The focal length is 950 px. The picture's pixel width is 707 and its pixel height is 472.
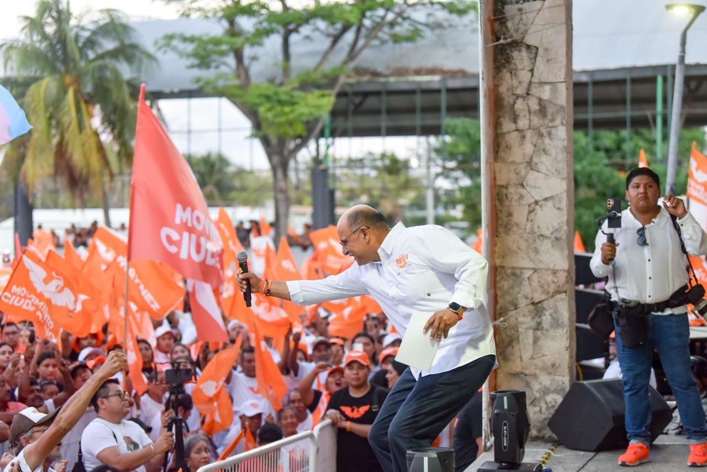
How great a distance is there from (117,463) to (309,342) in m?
5.65

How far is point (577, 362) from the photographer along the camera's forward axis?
901cm

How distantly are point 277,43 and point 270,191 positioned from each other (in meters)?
6.72

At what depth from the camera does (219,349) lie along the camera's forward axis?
34.7 feet

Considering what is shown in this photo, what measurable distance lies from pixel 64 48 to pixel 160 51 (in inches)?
215

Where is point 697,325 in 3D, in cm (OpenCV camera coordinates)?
(336, 88, 934)

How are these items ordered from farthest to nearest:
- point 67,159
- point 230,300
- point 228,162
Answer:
point 228,162 > point 67,159 > point 230,300

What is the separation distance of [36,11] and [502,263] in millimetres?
24355

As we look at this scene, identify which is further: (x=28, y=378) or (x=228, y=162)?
(x=228, y=162)

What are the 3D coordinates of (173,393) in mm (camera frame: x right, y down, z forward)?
(-1256, 1095, 6652)

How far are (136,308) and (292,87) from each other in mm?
17684

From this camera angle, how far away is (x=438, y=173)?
99.8 ft

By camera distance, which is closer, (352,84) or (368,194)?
(352,84)

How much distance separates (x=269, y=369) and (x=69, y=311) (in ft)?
7.79

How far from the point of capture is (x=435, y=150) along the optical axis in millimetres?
30328

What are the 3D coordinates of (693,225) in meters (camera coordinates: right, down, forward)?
(2.01, -0.06, 5.64)

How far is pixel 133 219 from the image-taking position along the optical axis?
8.02 metres

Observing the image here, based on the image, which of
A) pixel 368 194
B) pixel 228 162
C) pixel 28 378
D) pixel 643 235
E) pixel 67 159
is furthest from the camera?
pixel 368 194

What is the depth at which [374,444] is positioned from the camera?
510 centimetres

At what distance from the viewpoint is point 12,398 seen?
8383 millimetres

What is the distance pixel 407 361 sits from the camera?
15.2 feet

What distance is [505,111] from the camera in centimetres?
686

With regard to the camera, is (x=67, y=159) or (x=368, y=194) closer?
(x=67, y=159)
